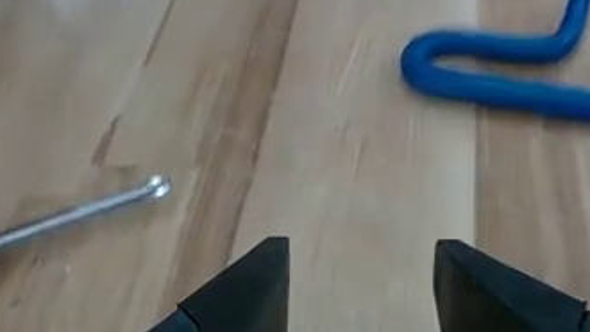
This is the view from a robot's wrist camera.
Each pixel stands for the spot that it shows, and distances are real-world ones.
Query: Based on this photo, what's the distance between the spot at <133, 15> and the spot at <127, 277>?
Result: 12.5 centimetres
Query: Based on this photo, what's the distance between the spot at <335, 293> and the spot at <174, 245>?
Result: 5.4 centimetres
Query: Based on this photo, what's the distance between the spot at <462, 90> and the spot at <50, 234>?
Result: 14.1 centimetres
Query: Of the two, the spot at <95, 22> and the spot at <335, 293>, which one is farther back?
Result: The spot at <95, 22>
